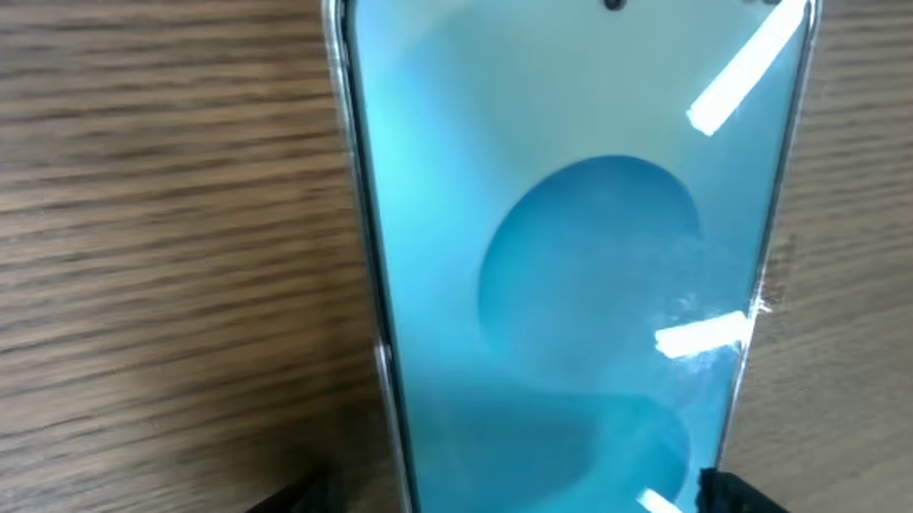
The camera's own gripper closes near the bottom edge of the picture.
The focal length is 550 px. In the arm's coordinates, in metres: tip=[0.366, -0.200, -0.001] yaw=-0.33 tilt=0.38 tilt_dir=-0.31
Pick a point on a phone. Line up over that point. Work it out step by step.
Phone: pixel (570, 125)
Where the gripper would land: (506, 464)
Error right in the image ≈ 0.011 m
Error up in the image ≈ 0.060 m
Image right, in the arm's axes = (cos(yaw), sin(yaw)) = (cos(-0.33), sin(-0.33)) = (0.946, -0.324)
Image up, in the arm's axes = (-sin(yaw), cos(yaw)) = (0.324, 0.946)
Move = error right · image right + error up · image up = 0.011 · (0.946, -0.324) + 0.060 · (0.324, 0.946) = (0.030, 0.053) m
Goal = tip + move = (0.366, -0.200) + (0.030, 0.053) = (0.396, -0.147) m
Distance to move = √(0.030² + 0.053²) = 0.061 m
Lined up before moving (within 0.02 m)? 0.061 ≥ 0.02, so no
